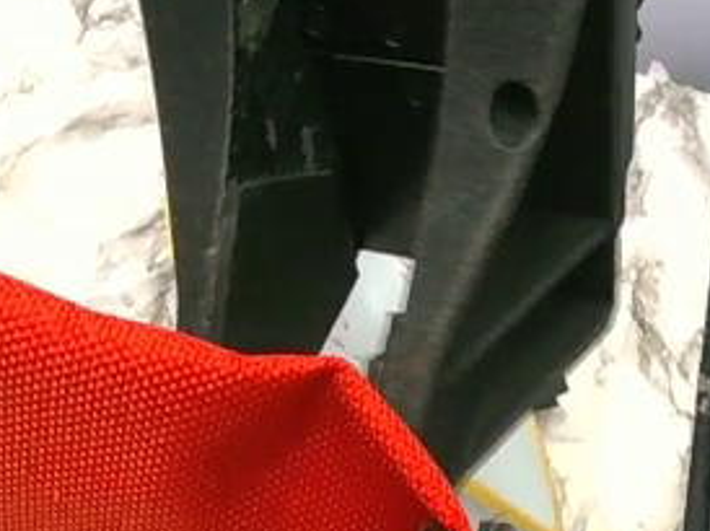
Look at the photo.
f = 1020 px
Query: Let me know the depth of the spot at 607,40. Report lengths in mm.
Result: 158 millimetres
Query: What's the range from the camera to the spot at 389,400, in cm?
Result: 15.9 centimetres
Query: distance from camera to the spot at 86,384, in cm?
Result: 13.2 centimetres
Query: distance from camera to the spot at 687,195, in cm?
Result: 71.8 centimetres
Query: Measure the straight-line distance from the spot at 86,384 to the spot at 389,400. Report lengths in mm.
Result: 48 millimetres
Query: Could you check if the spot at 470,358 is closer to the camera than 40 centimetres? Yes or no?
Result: yes
